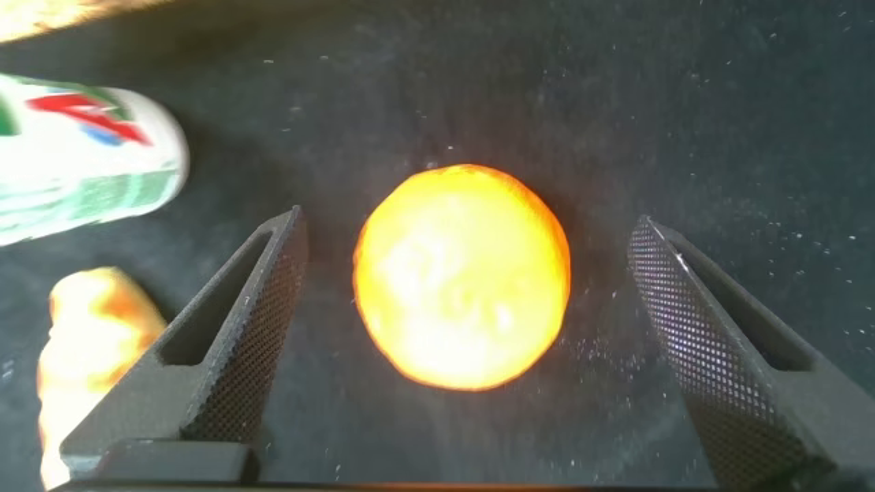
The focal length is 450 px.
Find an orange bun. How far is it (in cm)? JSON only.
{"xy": [462, 278], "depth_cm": 11.9}
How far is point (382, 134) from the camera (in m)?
0.177
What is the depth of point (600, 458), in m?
0.206
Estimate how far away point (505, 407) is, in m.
0.204
